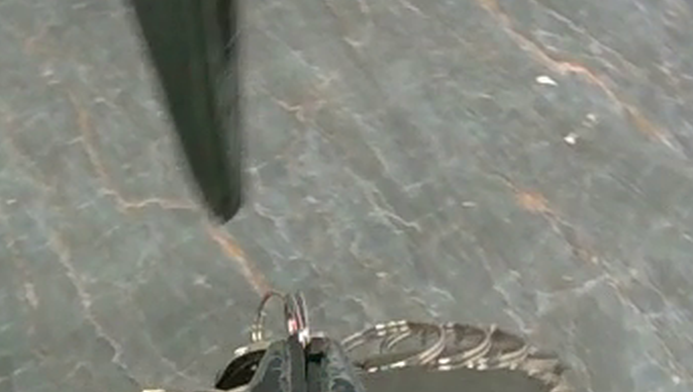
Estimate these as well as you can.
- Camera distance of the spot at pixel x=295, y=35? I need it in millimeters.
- 578 mm.
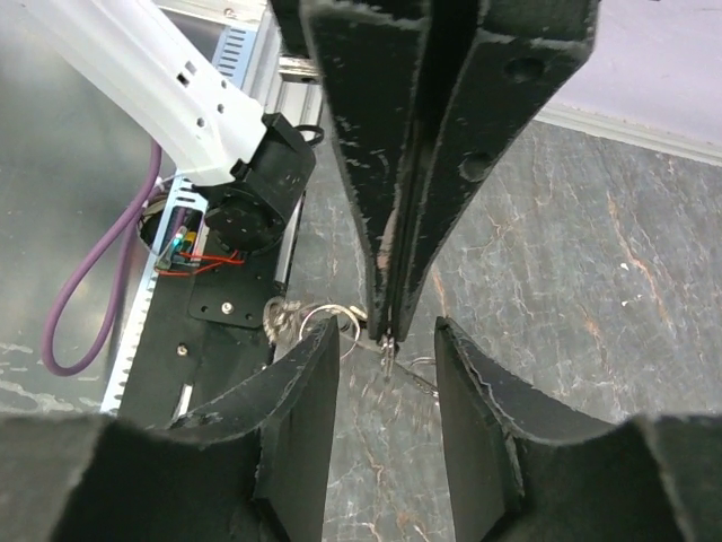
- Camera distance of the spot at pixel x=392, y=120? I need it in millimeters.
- 104 mm.
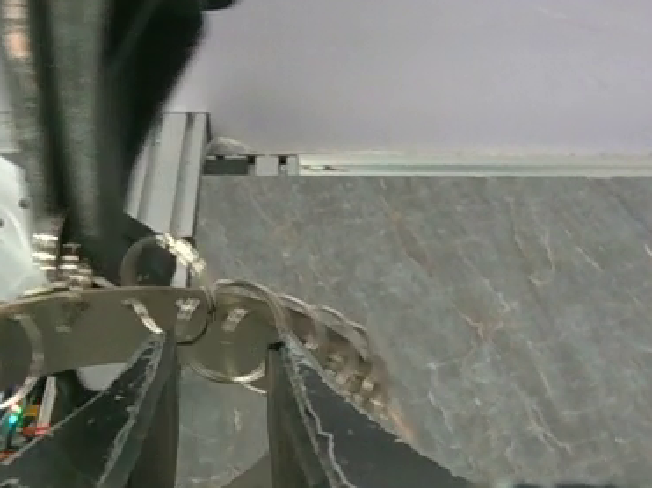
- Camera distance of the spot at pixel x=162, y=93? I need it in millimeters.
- 176 mm.
